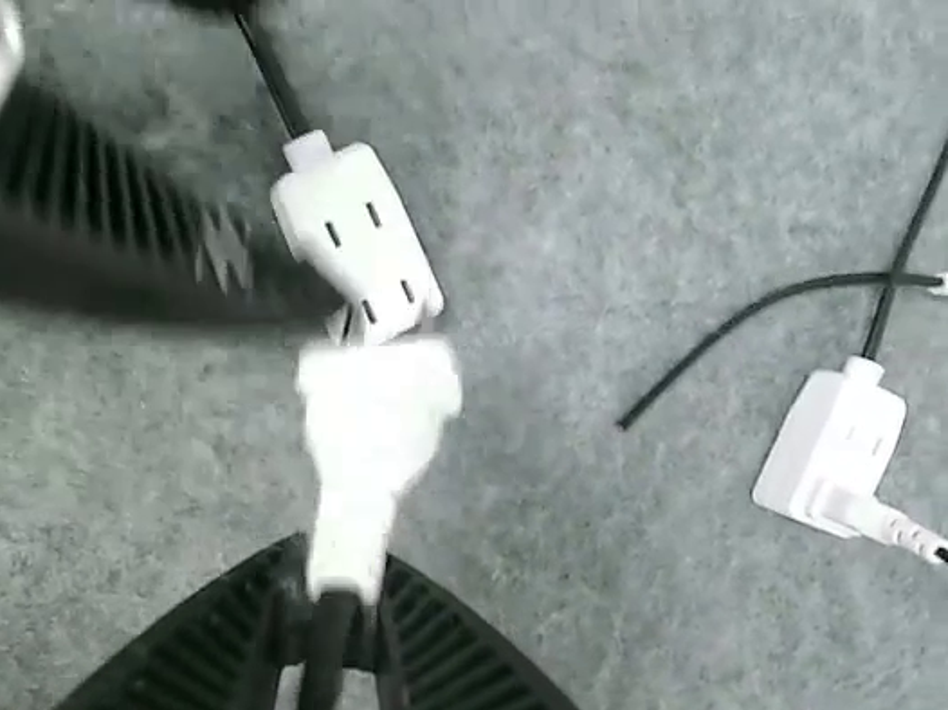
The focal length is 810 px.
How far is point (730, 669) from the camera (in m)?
0.267
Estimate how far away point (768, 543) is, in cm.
26.4
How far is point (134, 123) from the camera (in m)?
0.206
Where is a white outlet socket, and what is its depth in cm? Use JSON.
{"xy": [357, 242], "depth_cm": 20.2}
